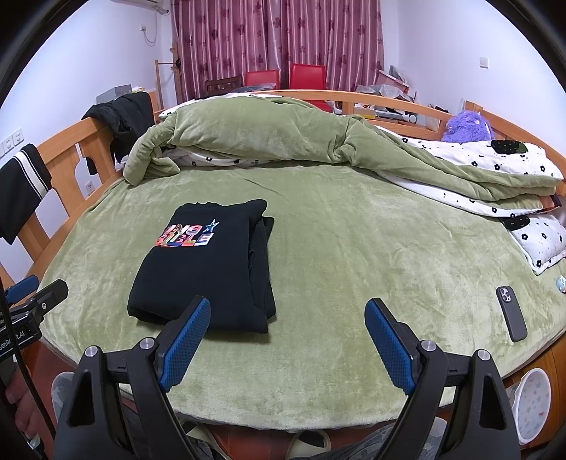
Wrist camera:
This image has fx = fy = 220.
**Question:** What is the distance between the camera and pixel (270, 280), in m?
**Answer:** 0.397

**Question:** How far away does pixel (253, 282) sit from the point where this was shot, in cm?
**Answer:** 37.8

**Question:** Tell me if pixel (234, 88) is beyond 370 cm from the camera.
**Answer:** no

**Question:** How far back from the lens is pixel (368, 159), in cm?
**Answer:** 68.7

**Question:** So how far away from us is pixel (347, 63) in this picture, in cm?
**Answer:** 175.5

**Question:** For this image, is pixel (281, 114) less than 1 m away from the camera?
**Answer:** yes

